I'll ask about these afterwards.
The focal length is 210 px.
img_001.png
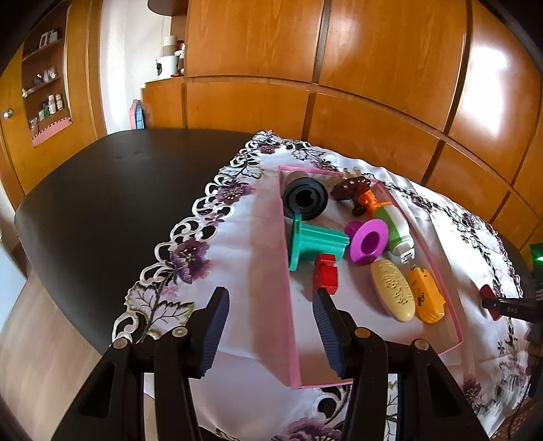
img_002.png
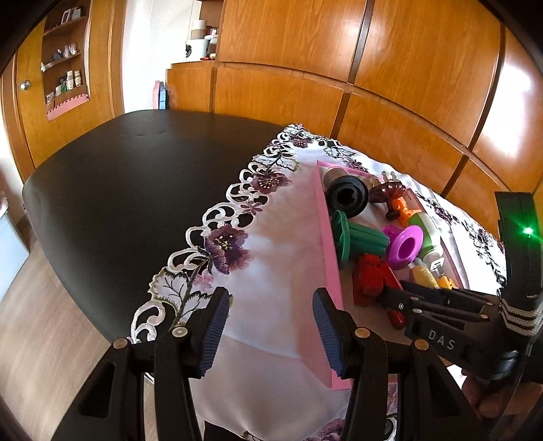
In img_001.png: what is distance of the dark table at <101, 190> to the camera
308 millimeters
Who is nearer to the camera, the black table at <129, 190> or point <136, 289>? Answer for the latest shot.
point <136, 289>
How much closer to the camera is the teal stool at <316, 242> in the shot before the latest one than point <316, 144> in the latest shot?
216 millimeters
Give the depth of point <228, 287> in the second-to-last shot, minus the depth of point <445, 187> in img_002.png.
-251 millimeters
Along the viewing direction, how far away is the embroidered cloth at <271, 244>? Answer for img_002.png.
219 millimeters
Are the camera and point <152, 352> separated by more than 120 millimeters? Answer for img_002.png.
nope
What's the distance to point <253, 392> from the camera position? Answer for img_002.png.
123 millimeters
